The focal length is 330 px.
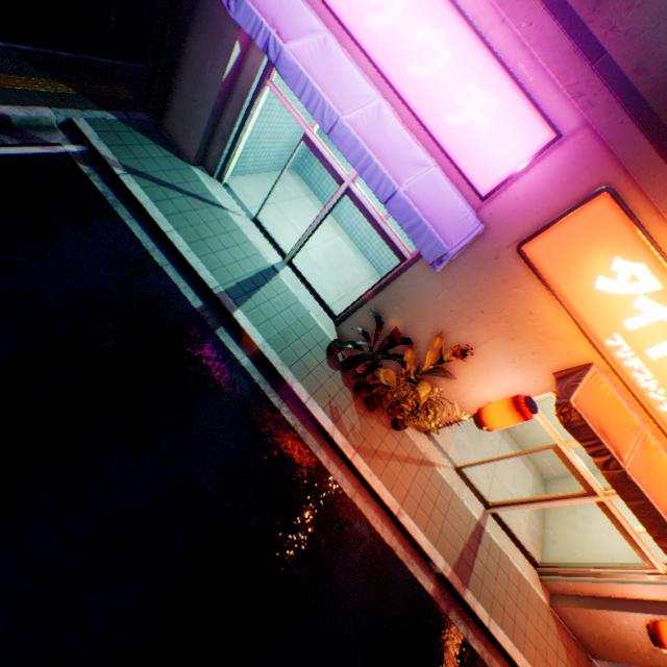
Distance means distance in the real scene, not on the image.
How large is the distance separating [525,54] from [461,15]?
98 centimetres

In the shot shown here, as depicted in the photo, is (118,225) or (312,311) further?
(312,311)

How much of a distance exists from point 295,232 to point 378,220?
304 centimetres

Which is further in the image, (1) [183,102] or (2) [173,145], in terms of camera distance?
(2) [173,145]

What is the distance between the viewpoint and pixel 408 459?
7.18 m

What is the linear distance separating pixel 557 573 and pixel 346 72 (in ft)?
35.8

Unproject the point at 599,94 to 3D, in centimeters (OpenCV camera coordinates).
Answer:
(299, -268, 374)

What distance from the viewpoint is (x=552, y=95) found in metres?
4.33

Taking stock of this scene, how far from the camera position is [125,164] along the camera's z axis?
6.45 metres

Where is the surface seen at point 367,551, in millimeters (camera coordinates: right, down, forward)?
(596, 3841, 5867)

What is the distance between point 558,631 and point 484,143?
1007 cm

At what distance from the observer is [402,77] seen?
15.5 feet

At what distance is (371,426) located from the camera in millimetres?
6996

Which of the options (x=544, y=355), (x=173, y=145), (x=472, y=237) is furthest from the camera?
(x=173, y=145)

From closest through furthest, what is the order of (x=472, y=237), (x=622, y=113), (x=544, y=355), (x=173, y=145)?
1. (x=622, y=113)
2. (x=472, y=237)
3. (x=544, y=355)
4. (x=173, y=145)

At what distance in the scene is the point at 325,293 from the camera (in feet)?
26.7

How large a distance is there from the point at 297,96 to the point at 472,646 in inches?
391

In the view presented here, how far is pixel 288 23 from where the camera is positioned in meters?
5.06

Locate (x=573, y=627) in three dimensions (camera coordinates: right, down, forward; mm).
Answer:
(5414, 6635, 7516)

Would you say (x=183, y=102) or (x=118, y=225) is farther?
(x=183, y=102)

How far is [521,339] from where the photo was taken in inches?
222

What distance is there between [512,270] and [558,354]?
5.24ft

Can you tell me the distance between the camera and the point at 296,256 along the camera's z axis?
8141 mm
